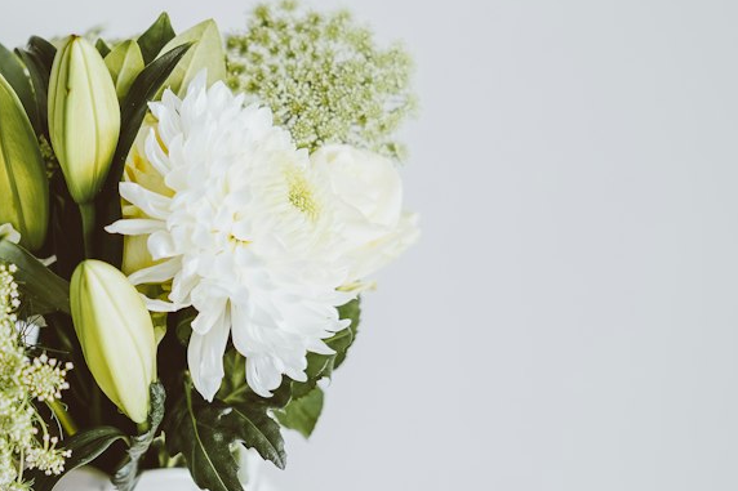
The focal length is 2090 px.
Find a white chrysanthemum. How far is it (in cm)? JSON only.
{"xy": [240, 236], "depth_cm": 68.1}
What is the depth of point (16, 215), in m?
0.71
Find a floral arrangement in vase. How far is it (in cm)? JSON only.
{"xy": [109, 254], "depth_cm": 73.1}
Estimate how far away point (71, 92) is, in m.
0.69
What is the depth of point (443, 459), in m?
0.97
